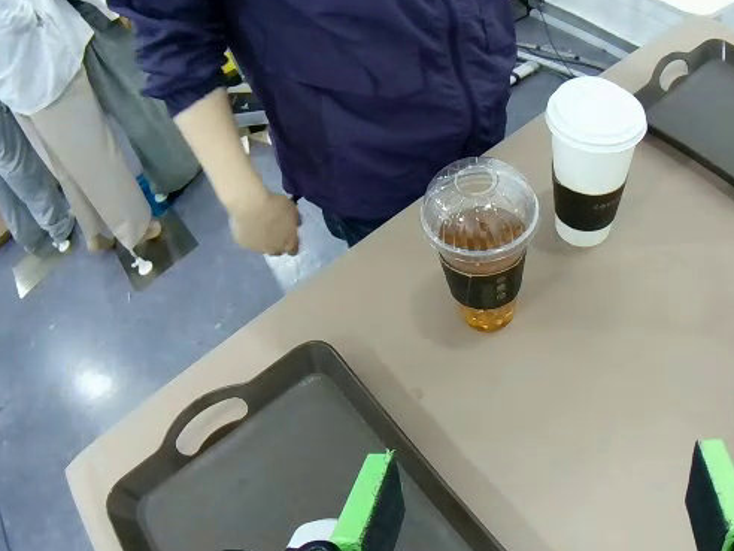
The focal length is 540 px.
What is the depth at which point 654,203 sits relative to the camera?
0.552 metres

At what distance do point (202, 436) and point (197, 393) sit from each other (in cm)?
5.2

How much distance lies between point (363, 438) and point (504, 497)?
139 mm

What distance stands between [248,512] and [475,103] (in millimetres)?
532

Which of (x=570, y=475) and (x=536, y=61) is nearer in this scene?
(x=570, y=475)

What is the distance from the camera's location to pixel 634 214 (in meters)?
0.551

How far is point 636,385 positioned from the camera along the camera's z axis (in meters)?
0.446

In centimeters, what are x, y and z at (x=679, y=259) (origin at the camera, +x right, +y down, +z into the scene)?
(32.9, -2.0, 50.6)

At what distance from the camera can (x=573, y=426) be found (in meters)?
0.441

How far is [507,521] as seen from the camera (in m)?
0.409

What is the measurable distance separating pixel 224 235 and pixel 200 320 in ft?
1.145

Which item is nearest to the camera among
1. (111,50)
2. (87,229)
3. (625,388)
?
(625,388)

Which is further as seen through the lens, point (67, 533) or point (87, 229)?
point (87, 229)

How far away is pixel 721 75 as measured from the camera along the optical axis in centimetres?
64.9

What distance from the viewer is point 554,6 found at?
2.279 meters

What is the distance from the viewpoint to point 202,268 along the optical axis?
1862 millimetres

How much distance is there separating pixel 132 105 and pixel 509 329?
5.613 feet

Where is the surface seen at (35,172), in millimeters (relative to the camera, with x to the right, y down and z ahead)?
(-1344, -424, 1879)

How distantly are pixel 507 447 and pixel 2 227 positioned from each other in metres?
2.627

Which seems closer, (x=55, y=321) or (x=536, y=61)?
(x=55, y=321)

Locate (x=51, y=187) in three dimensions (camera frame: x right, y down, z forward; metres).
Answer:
(-1.325, -0.377, 1.988)

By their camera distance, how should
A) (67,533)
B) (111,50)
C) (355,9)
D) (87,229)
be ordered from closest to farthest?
(355,9), (67,533), (111,50), (87,229)

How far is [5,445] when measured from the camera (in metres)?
1.626
